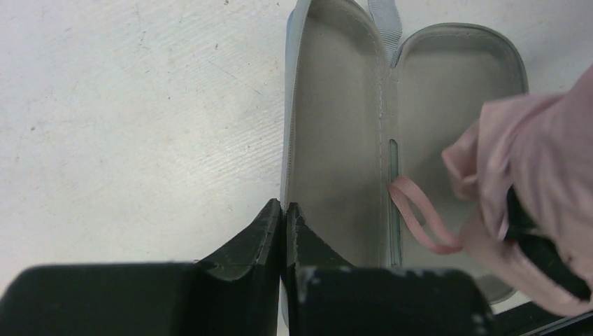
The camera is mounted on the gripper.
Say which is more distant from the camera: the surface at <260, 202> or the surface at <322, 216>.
the surface at <260, 202>

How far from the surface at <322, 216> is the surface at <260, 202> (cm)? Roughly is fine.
roughly 6 centimeters

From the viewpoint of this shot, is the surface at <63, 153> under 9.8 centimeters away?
no

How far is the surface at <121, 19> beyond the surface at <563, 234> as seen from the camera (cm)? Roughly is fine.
roughly 13 centimeters

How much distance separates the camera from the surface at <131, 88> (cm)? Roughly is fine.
roughly 23 centimeters

